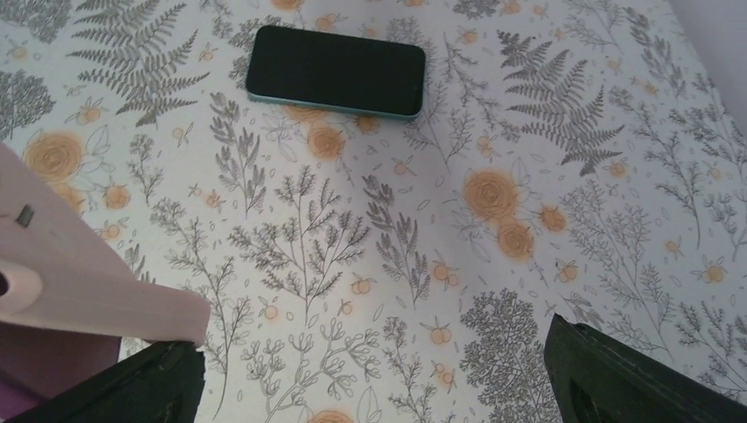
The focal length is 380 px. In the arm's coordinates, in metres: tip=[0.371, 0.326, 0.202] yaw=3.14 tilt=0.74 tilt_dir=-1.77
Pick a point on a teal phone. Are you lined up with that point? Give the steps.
Teal phone: at (343, 74)
Going straight down, the gripper lands at: (342, 333)
Gap right in the picture ~ -0.003 m
Gap up in the picture ~ 0.206 m
Picture right, in the arm's axes = (cos(yaw), sin(yaw)) = (cos(3.14), sin(3.14)) = (-1.000, 0.002)
Picture up, in the arm's axes = (-sin(yaw), cos(yaw)) = (-0.002, -1.000)
Move = gap right * picture right + gap up * picture up = -0.003 * (-1.000, 0.002) + 0.206 * (-0.002, -1.000) = (0.003, -0.206) m
Target = tip + move = (0.371, 0.326) + (0.003, -0.206) = (0.374, 0.120) m
Distance to move = sqrt(0.003**2 + (-0.206)**2) = 0.206 m
Lined up (within 0.02 m)? 0.206 >= 0.02, so no
